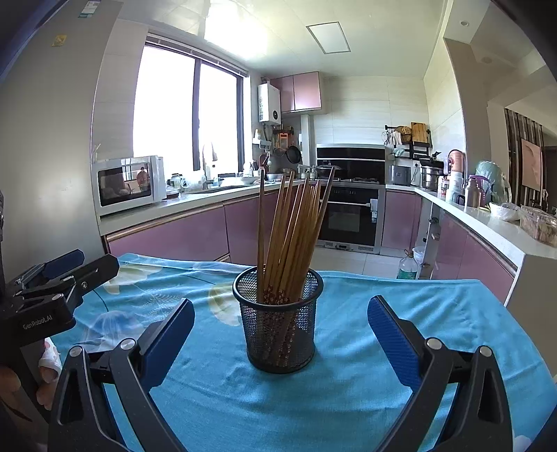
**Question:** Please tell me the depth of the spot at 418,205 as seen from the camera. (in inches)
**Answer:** 72.9 in

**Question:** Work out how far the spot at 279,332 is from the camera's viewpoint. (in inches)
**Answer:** 7.2 in

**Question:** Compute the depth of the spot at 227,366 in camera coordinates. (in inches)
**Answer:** 8.2 in

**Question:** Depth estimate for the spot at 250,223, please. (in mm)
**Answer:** 1498 mm

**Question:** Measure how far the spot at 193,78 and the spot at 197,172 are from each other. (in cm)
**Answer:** 100.5 cm

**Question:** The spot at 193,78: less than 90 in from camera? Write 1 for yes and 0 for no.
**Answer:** 1

